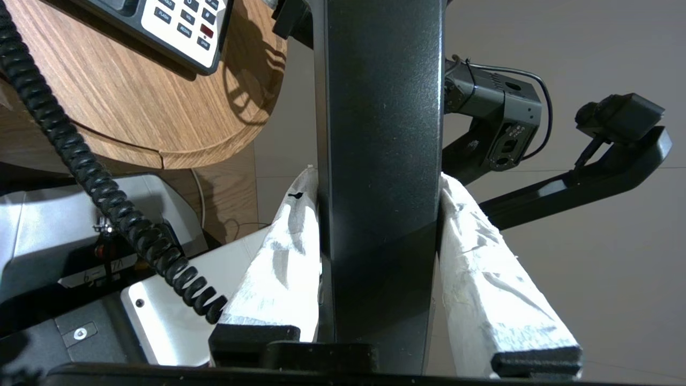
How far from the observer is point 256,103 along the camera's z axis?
1.468 ft

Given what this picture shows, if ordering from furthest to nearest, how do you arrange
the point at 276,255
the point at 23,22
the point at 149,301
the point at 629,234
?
the point at 629,234
the point at 149,301
the point at 23,22
the point at 276,255

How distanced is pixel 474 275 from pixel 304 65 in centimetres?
120.8

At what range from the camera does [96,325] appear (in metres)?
0.381

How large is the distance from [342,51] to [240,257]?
0.303 metres

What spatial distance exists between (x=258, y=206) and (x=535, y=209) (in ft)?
3.829

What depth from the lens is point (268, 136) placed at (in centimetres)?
129.0

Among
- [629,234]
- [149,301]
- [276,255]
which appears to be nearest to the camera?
[276,255]

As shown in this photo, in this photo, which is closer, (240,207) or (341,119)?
(341,119)

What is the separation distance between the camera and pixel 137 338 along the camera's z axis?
16.14 inches

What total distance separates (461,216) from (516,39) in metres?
0.977

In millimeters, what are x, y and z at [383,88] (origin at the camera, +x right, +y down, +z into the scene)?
(12, -35, 114)

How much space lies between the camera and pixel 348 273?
0.415 ft

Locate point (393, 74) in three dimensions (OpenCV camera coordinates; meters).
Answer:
(0.015, -0.040, 0.114)

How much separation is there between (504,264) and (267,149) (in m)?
1.265

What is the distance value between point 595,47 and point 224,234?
118.5 centimetres

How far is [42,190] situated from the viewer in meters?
0.530

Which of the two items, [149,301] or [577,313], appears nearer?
[149,301]

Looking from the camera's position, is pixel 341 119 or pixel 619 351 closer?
pixel 341 119

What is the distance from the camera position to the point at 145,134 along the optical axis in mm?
316

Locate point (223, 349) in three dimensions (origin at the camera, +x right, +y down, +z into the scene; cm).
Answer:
(-2.7, 3.4, 7.8)

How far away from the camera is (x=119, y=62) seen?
0.293 metres

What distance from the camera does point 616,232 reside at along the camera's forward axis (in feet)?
2.839
